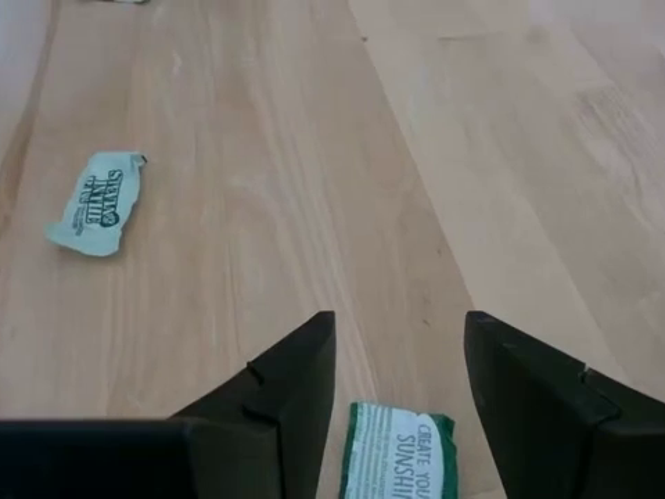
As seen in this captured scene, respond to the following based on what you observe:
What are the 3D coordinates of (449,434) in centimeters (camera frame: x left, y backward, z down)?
(-3.9, -14.8, 6.2)

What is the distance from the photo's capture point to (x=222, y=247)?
19.6 centimetres

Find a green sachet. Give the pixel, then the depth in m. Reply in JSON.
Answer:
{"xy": [398, 451], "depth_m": 0.145}

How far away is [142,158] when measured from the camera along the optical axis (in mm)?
220

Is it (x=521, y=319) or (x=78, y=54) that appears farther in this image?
(x=78, y=54)

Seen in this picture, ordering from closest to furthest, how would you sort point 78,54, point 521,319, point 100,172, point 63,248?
1. point 521,319
2. point 63,248
3. point 100,172
4. point 78,54

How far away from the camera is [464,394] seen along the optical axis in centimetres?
15.9

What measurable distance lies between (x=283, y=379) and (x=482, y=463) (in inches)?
4.25

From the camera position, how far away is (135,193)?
20.8 cm

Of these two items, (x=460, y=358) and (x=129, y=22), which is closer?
(x=460, y=358)

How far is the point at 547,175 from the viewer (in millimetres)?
218

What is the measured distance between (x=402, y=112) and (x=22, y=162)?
0.19 metres

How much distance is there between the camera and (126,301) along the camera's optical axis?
0.595ft

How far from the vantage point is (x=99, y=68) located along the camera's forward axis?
0.27 metres

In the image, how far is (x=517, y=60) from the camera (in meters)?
0.27

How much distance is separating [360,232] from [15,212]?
0.507 ft

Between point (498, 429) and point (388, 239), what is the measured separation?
119mm

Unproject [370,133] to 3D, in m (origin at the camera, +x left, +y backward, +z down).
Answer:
(-0.020, -0.235, -0.060)
